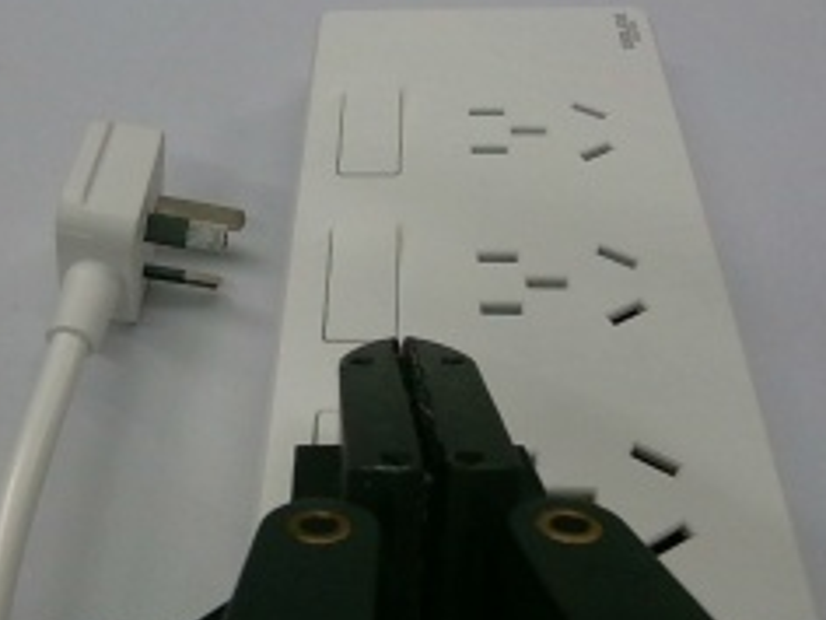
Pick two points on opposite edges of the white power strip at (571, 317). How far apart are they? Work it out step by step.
Physical size ≈ 8.3 cm
Opposite edges: (291, 283), (735, 338)
Size in pixels = sqrt((735 - 291)^2 + (338 - 283)^2) = 447 px
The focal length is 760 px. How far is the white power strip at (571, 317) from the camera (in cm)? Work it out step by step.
Distance = focal length * physical size / size in pixels = 760 * 8.3 / 447 = 14.1 cm
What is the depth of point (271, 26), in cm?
24.0
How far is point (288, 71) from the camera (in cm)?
22.7
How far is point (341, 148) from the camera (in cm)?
17.1
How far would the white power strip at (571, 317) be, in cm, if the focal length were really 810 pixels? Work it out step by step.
Distance = focal length * physical size / size in pixels = 810 * 8.3 / 447 = 15.0 cm
